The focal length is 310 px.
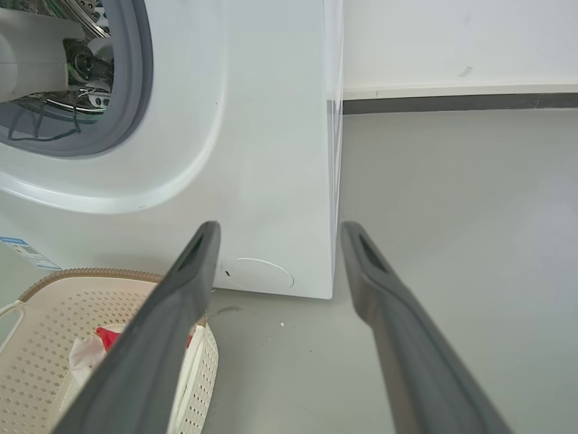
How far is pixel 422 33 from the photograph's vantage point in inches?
27.83

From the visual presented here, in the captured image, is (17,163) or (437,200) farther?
(437,200)

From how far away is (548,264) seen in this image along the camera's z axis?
0.529m

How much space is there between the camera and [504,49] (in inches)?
27.60

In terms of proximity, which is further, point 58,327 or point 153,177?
point 58,327

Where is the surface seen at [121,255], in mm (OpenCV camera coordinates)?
(-276, 63, 488)

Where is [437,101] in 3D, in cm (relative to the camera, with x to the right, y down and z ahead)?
(39.0, -30.7, 81.5)

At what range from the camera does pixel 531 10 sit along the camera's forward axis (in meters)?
0.637

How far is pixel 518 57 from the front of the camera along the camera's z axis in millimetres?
708

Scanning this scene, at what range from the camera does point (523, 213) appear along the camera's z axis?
0.601 metres

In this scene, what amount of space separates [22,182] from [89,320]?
0.827 ft

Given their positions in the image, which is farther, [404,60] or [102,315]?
[404,60]

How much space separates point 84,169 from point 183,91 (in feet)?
0.648

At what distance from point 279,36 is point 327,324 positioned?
0.429 meters

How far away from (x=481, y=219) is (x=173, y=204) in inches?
22.33

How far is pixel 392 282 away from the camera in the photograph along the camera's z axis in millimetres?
84

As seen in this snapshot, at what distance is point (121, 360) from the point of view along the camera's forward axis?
0.060 metres

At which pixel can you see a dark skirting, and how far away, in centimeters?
(476, 103), 80.2 centimeters
